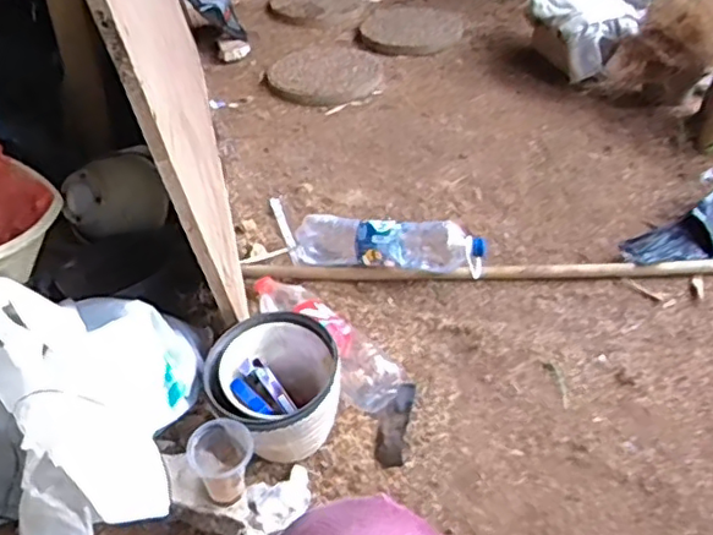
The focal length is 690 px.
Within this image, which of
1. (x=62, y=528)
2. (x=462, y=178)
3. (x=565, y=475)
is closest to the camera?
(x=62, y=528)

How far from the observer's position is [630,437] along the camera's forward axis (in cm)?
97.1

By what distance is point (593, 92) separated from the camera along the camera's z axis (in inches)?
67.03

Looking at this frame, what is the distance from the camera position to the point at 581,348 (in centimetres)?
111.6

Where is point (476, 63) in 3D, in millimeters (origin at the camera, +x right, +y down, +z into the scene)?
(336, -573, 1909)

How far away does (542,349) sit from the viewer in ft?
3.634

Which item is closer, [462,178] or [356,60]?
[462,178]

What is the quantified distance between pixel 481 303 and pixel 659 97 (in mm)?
734

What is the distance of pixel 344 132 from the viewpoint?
5.275 ft

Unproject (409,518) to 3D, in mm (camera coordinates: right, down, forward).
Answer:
(27, 128, 363)

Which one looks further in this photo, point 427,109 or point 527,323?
point 427,109

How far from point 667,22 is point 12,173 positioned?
1360 mm

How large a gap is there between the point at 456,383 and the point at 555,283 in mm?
295

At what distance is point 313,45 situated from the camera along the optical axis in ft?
6.626

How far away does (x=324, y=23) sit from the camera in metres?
2.092

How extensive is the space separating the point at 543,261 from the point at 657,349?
24.6 cm

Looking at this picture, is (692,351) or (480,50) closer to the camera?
(692,351)

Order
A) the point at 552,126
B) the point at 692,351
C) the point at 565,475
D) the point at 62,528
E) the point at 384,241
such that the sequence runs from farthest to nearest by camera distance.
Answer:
1. the point at 552,126
2. the point at 384,241
3. the point at 692,351
4. the point at 565,475
5. the point at 62,528

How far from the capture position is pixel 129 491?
29.22 inches

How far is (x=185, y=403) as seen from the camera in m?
0.887

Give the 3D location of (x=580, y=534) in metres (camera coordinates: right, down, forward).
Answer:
(0.278, 0.330, 0.883)

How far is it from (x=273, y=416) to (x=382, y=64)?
1247 mm

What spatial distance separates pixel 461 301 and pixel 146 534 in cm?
60.4
